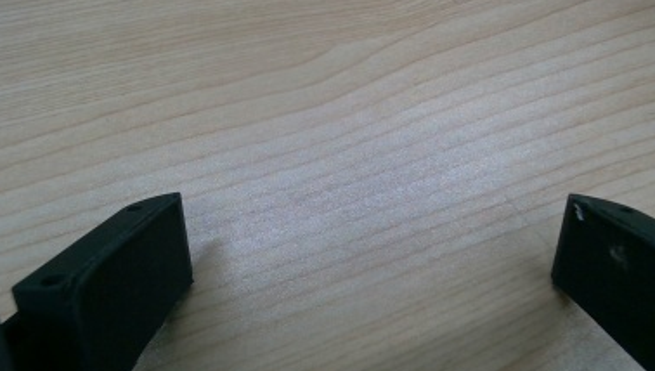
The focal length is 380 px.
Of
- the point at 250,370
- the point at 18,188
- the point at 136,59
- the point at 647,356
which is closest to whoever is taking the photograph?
the point at 647,356

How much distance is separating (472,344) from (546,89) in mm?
85

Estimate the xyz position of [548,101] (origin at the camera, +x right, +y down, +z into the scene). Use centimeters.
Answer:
(7.1, -2.7, 11.9)

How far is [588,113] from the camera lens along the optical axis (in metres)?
0.12

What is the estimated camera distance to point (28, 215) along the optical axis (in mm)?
104

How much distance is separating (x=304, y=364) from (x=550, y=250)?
70 millimetres

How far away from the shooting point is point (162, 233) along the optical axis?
0.08 meters

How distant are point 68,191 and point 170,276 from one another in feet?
0.17

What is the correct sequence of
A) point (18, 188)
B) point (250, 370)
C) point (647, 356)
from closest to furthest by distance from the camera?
1. point (647, 356)
2. point (250, 370)
3. point (18, 188)

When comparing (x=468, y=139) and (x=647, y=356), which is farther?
(x=468, y=139)

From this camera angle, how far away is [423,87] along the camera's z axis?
0.12 meters

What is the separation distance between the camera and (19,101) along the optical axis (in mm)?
122

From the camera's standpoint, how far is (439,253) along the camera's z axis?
0.10 m

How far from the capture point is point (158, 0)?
143mm

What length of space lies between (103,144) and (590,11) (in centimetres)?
17.5

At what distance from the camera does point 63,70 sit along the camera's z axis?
12.8 centimetres

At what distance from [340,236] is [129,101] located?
3.20 inches

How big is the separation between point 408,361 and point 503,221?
0.149ft

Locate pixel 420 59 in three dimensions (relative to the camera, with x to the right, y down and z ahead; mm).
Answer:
(32, -43, 128)

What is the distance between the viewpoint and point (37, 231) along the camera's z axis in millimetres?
102

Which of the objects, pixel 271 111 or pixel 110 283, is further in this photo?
pixel 271 111

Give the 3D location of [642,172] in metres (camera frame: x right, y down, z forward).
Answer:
(0.092, -0.004, 0.107)

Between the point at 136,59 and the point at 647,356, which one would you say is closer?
the point at 647,356
